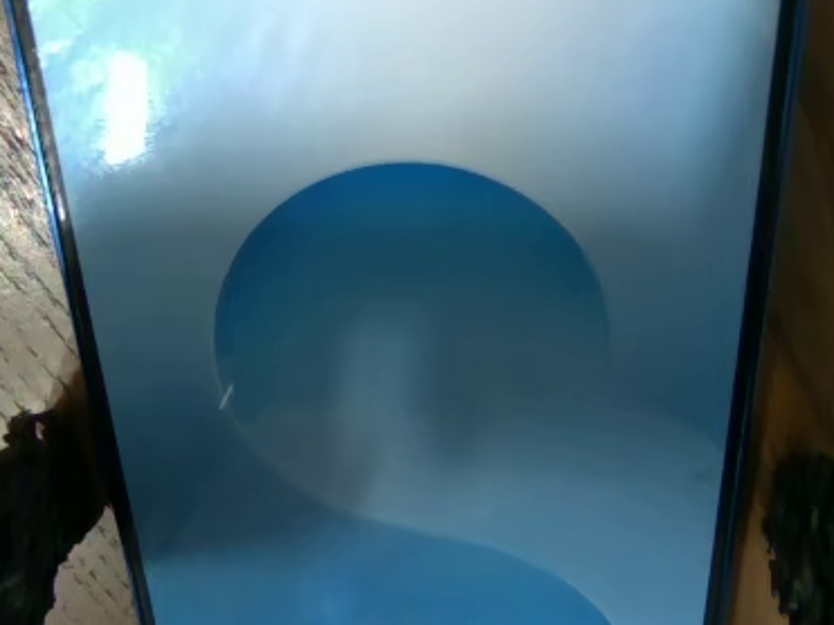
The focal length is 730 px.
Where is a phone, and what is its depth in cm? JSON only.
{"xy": [408, 77], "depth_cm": 7.0}
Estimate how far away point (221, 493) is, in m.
0.089
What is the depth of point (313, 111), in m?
0.072
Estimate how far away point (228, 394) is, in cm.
8.4
